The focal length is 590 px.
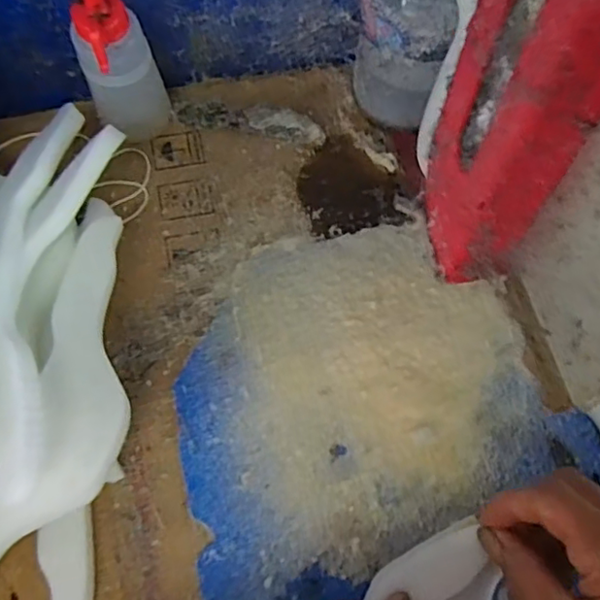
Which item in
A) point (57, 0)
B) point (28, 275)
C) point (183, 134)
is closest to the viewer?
point (28, 275)

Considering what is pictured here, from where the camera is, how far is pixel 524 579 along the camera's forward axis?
0.938ft

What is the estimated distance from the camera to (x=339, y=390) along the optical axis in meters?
0.371

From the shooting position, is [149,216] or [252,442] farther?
[149,216]

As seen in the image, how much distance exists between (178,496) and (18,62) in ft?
1.085

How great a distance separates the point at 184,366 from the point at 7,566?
0.483 ft

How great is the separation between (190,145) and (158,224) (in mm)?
72

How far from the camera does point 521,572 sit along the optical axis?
0.289 meters

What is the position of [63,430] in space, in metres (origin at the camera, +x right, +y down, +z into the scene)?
(-0.122, 0.067, 0.310)

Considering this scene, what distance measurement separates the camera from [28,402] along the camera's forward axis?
0.291 meters

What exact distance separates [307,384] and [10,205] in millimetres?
209

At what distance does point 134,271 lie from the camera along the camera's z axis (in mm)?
406

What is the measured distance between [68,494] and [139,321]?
12.8 cm

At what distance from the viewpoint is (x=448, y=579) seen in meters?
0.321

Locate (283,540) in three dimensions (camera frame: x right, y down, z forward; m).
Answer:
(-0.010, 0.137, 0.343)

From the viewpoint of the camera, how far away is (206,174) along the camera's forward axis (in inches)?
17.24

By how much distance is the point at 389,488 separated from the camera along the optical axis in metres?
0.352

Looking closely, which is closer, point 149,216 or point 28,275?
point 28,275

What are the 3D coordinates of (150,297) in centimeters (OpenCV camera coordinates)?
(-10.0, -0.2, 39.9)

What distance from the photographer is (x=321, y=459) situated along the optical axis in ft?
1.170

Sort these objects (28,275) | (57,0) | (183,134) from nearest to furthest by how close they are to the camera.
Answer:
(28,275), (57,0), (183,134)

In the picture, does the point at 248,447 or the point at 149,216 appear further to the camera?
the point at 149,216

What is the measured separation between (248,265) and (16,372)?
16.3cm
